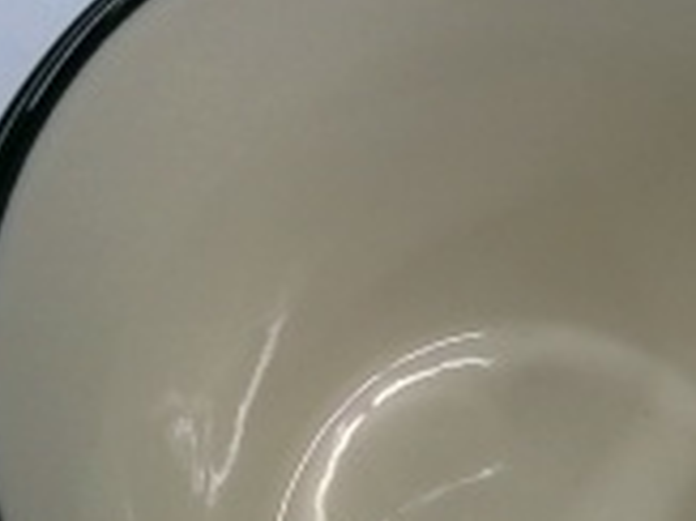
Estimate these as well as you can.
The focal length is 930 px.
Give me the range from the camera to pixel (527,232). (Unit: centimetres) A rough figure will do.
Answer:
About 12 centimetres
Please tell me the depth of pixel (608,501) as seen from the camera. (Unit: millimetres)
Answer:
About 122 millimetres
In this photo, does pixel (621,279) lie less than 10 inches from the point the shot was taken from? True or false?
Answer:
True
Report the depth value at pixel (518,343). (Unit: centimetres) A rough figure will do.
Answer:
About 13 centimetres
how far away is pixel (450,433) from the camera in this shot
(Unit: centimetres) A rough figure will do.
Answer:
About 13 centimetres
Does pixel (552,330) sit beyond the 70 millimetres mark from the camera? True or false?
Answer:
True
